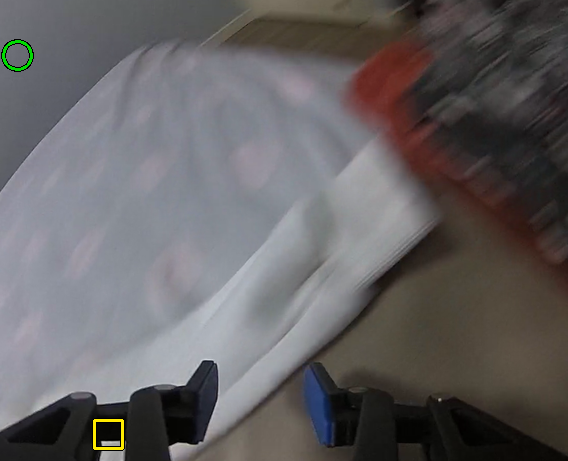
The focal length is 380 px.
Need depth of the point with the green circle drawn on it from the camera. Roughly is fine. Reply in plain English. 4 feet, roughly.
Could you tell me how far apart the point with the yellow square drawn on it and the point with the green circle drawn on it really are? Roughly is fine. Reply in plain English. Approximately 6 feet.
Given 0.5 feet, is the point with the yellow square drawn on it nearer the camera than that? Yes.
